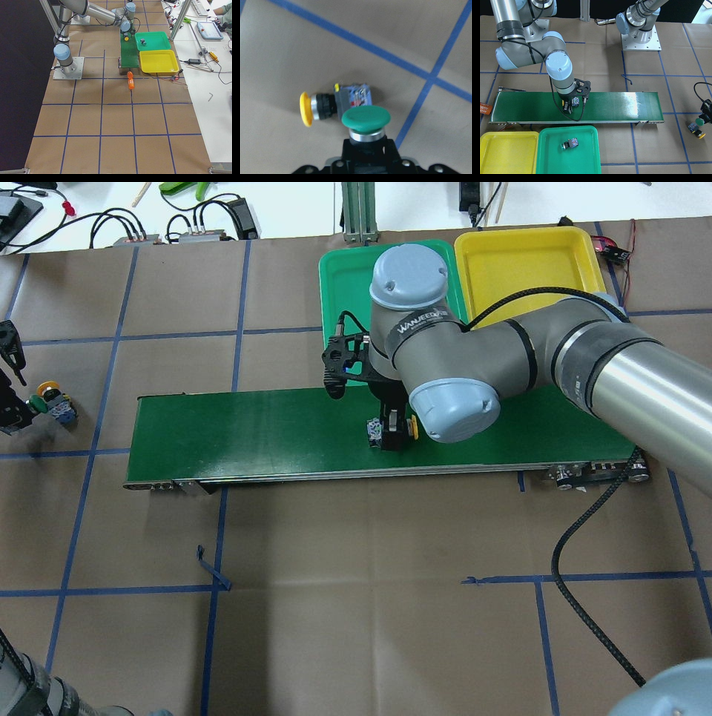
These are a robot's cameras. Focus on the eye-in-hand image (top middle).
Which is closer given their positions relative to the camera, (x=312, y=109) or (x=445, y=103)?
(x=312, y=109)

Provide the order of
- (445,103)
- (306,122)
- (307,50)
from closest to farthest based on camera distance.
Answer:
(306,122) → (307,50) → (445,103)

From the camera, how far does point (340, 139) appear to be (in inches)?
8.57

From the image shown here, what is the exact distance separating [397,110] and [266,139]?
0.561 ft

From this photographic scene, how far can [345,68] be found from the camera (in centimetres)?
20.4

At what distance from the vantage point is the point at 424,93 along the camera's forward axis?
0.704ft

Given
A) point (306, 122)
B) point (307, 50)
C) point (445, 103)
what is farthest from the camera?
point (445, 103)

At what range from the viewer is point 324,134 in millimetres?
216

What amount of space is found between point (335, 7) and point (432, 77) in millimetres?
145

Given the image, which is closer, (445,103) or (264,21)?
(264,21)

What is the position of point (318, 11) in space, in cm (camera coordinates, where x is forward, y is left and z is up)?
(19.2, 4.5, 8.7)

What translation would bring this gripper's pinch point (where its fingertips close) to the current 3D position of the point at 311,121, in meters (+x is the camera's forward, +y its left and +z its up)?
(0.021, 0.061, 0.021)

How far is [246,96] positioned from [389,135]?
0.608 ft

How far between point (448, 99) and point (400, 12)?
125 mm

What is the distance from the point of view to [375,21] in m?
0.20

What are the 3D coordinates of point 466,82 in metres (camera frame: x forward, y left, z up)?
(0.216, -0.140, 0.006)

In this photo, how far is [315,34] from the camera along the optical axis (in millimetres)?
196

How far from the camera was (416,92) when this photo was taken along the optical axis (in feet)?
0.70

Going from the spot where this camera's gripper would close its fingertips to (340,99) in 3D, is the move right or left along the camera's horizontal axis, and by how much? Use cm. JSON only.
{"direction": "left", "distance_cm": 3.0}

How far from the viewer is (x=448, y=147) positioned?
0.751 ft

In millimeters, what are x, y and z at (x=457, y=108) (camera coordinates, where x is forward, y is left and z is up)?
(221, -133, -29)

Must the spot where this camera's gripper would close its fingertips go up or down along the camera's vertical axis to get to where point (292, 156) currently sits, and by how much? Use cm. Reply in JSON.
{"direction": "down", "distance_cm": 3.2}

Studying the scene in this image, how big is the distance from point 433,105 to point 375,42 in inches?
4.34

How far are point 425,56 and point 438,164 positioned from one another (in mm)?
137

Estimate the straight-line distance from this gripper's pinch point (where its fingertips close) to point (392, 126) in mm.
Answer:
68

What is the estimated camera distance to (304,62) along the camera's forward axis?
200mm
